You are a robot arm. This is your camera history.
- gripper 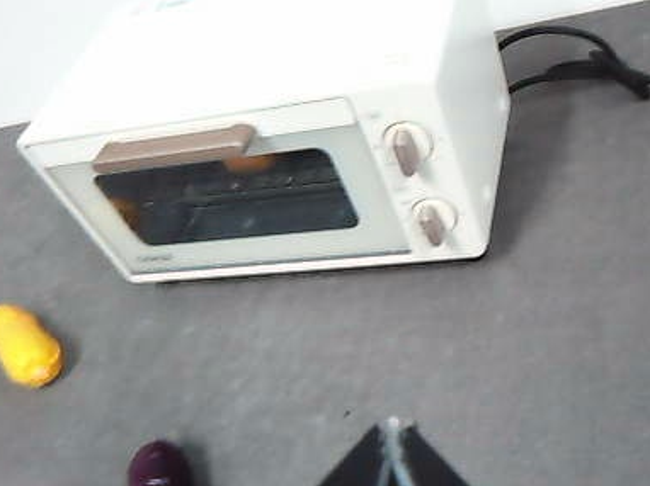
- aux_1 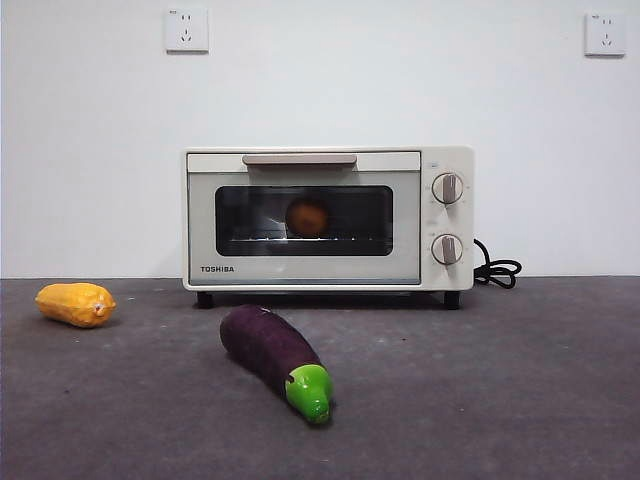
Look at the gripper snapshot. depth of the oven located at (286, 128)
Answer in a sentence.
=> Relative to the camera, the oven located at (286, 128) sits at a depth of 57.5 centimetres.
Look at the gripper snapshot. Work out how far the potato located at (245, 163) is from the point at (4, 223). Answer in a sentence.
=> The 3D distance between the potato located at (245, 163) and the point at (4, 223) comes to 48.4 centimetres.
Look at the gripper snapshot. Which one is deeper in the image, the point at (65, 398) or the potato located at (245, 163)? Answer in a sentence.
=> Looking at the potato located at (245, 163) and the point at (65, 398), the one further back is the point at (65, 398).
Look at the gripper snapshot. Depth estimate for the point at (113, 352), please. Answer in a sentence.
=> The distance from the camera to the point at (113, 352) is 74.8 centimetres.
